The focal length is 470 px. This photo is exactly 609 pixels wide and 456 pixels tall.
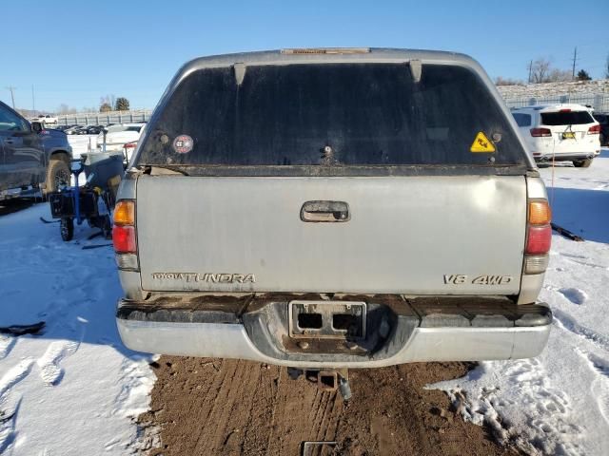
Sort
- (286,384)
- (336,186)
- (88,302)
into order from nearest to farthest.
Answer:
(336,186)
(286,384)
(88,302)

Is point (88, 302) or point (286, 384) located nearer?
point (286, 384)

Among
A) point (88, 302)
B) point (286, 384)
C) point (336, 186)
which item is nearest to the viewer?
point (336, 186)

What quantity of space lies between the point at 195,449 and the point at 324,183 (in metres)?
1.69

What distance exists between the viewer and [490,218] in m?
2.39

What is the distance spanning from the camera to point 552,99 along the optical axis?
37.8 m

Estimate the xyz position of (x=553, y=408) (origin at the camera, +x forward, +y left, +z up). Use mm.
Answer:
(2928, -1561, -1137)

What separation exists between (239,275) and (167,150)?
2.71 feet

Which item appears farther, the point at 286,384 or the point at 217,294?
the point at 286,384

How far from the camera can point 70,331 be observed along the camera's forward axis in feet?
13.4

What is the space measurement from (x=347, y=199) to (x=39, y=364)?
277 cm

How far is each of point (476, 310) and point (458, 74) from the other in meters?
1.37

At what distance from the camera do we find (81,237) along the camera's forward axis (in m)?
7.50

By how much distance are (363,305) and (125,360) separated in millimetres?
2116

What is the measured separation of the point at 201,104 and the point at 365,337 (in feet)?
5.35

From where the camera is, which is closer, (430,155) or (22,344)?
(430,155)

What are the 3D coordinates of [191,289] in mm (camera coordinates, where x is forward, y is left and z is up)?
(2568, 620, -338)

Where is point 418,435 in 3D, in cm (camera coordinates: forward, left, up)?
(279, -68, -124)

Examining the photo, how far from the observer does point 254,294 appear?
259cm

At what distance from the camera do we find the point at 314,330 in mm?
2598

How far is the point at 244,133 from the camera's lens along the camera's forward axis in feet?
8.68

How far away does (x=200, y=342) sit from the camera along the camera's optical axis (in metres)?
2.46

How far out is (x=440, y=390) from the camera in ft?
10.7
